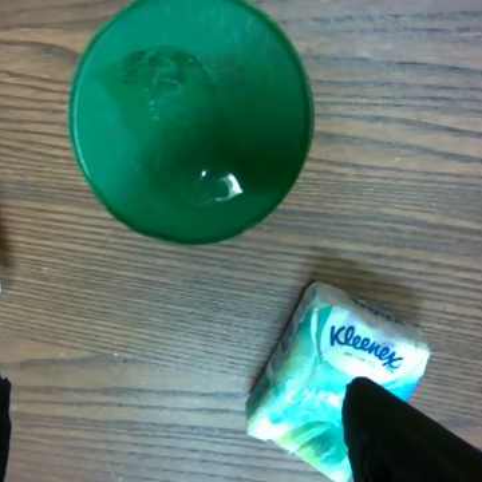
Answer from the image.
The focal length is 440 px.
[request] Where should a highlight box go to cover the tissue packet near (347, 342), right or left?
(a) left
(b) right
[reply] (b)
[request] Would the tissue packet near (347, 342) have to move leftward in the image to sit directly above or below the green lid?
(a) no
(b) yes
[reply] (b)
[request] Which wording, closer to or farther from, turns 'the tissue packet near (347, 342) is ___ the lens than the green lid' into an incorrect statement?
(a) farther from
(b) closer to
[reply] (b)
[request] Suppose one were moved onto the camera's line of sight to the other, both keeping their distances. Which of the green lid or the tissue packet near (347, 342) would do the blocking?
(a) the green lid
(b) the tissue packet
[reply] (a)
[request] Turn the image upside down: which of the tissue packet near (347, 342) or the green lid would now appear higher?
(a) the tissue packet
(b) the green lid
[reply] (a)
